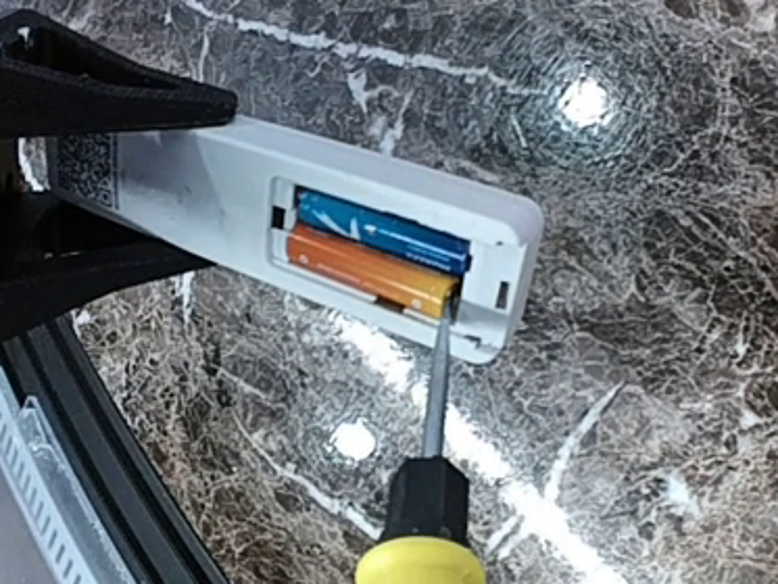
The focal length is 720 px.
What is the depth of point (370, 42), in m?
0.278
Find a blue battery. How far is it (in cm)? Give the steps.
Position in the image: (376, 230)
Endpoints: (299, 204), (468, 260)
Span in the image = √((468 - 299)² + (260 - 204)²) = 178 px
Physical span ≈ 4.1 cm
Distance = focal length × physical span / span in the image = 720 × 4.1 / 178 = 16.6 cm
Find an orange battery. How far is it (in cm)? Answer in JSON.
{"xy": [391, 278], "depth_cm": 16.2}
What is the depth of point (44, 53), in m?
0.172
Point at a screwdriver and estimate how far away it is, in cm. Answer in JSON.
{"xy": [418, 580], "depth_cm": 9.1}
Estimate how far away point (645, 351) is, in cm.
20.9
